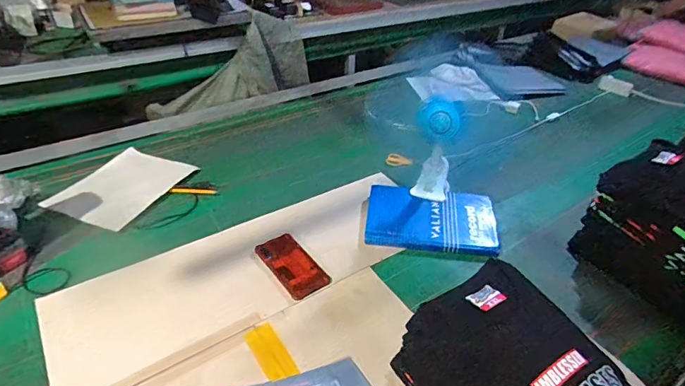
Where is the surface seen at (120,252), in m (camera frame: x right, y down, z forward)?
(-0.437, 0.119, 0.897)

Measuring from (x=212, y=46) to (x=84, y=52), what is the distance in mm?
462

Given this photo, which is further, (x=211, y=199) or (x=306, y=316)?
(x=211, y=199)

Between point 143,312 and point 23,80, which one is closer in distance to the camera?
point 143,312

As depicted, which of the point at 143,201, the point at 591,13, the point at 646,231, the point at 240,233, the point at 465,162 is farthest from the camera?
the point at 591,13

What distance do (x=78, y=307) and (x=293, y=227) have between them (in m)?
0.405

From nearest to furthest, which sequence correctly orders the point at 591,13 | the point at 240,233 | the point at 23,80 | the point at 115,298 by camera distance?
the point at 115,298, the point at 240,233, the point at 23,80, the point at 591,13

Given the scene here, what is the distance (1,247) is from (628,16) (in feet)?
7.784

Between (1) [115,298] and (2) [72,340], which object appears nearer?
(2) [72,340]

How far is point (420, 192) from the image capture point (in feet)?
3.280

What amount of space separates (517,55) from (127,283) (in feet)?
5.575

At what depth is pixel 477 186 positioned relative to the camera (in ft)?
4.066

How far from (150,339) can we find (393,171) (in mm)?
688

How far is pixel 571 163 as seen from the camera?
989mm

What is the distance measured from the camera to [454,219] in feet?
3.086

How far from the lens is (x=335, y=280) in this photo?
837 millimetres

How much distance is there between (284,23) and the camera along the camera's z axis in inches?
76.54

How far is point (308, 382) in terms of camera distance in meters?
0.634

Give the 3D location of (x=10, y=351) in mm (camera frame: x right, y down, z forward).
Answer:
(-522, 251, 727)

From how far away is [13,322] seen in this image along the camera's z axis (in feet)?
2.509

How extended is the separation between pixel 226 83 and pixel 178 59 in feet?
0.651

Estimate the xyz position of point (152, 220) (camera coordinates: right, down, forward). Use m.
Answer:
(-0.402, 0.060, 0.958)

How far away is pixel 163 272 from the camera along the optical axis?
861 millimetres
